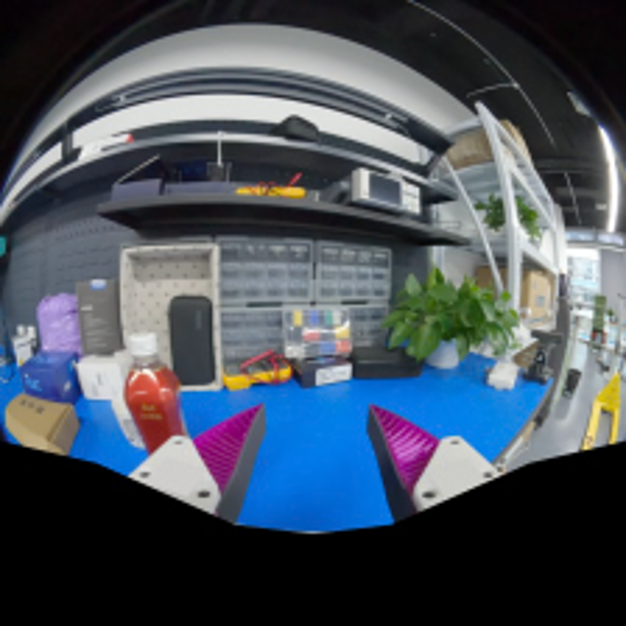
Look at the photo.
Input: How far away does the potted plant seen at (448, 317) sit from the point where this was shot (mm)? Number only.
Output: 580
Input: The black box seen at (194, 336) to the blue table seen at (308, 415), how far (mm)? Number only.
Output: 314
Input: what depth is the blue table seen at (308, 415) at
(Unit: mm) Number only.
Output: 475
